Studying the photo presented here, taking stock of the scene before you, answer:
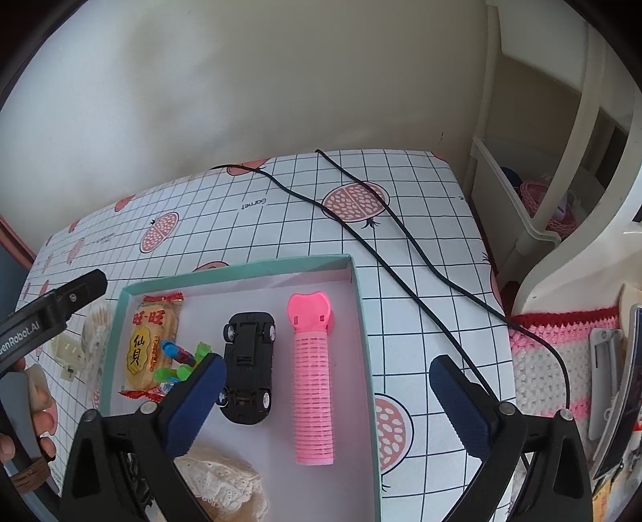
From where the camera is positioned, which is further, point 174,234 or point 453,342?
point 174,234

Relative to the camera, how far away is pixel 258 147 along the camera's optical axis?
0.376m

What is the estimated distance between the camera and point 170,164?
0.394 m

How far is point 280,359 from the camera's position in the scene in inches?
6.58

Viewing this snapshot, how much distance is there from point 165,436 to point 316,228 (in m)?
0.207

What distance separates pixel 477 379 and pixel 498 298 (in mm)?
71

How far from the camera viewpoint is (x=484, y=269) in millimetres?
183

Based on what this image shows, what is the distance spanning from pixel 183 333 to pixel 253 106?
13.59 inches

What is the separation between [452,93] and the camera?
9.79 inches

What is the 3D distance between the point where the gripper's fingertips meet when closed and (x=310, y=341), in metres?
0.019

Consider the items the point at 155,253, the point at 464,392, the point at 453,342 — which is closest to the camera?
the point at 464,392

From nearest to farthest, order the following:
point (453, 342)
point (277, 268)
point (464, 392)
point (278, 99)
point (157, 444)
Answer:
point (157, 444), point (464, 392), point (453, 342), point (277, 268), point (278, 99)

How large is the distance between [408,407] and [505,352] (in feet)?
0.288

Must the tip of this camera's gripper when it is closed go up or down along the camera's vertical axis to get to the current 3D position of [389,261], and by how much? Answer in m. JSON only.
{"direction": "up", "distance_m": 0.055}

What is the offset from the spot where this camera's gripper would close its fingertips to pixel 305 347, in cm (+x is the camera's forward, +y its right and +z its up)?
(1.6, -1.2, -0.2)

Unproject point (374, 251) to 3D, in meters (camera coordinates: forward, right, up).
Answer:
(0.204, 0.042, 0.026)

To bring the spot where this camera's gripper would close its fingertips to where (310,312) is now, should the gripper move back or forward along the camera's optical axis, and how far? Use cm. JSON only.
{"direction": "forward", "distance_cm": 2.4}

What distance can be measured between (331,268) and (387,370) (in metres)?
0.083

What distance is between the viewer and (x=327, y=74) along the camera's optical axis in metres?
0.259

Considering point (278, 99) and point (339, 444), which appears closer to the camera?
point (339, 444)

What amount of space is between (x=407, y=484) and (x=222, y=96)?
509 mm

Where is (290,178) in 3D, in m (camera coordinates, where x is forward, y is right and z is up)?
(0.281, -0.042, 0.128)

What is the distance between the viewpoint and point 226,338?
15.3cm

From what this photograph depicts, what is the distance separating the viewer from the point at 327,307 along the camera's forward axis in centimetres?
15.4

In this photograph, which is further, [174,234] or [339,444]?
[174,234]

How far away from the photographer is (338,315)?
17.9 cm

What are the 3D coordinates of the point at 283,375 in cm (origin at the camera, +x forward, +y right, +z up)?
(16.1, -2.8, -6.4)
